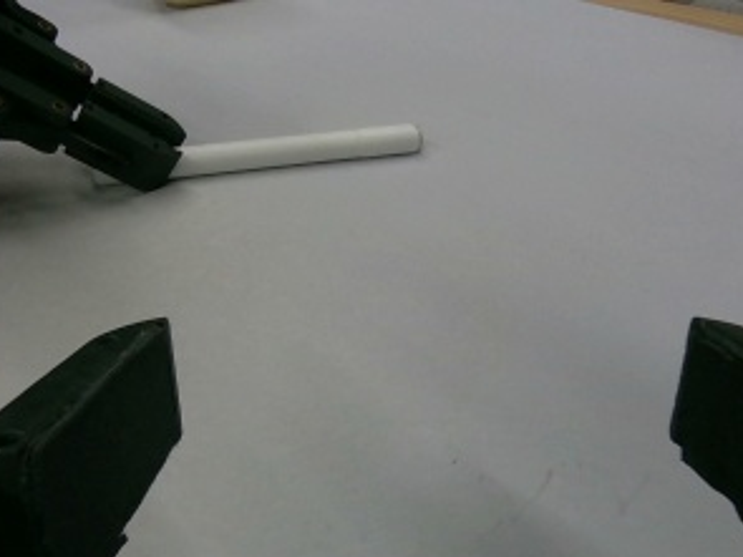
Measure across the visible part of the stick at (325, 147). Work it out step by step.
Real span ≈ 10.7 cm
Edges: (178, 163), (421, 137)
Span in the image = √((421 - 178)² + (163 - 137)²) = 244 px
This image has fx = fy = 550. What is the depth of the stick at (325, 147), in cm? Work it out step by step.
Depth = focal length × real span / span in the image = 550 × 10.7 / 244 = 24.1 cm
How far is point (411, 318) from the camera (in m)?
0.180
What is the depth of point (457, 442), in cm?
14.8
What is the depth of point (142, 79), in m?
0.317
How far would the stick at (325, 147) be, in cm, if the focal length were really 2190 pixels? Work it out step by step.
Depth = focal length × real span / span in the image = 2190 × 10.7 / 244 = 96.0 cm
